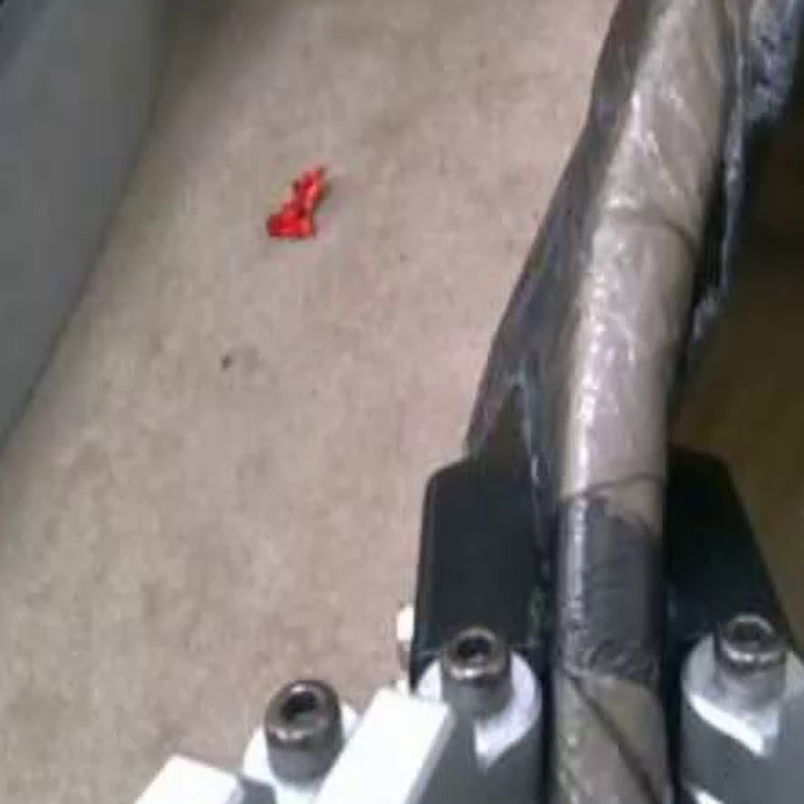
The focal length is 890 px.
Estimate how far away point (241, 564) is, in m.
0.619
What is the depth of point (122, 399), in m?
0.721
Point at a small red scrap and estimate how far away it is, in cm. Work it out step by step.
Location: (297, 219)
Edge pixels: (288, 238), (305, 171)
Size in the image = sqrt((305 - 288)^2 + (238 - 171)^2) = 69 px
Actual size ≈ 6.4 cm
Distance = focal length * actual size / size in the image = 890 * 6.4 / 69 = 82.6 cm
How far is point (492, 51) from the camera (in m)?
0.968
